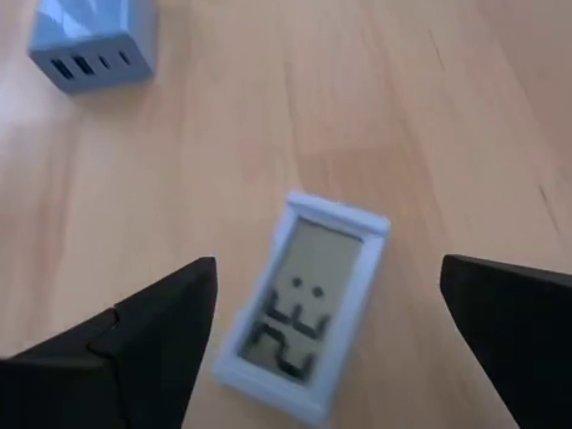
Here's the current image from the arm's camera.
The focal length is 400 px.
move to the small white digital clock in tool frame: 0.4 inches left; 0.5 inches down; 0.2 inches forward.
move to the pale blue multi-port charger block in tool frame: 3.8 inches left; 2.5 inches up; 3.2 inches forward.
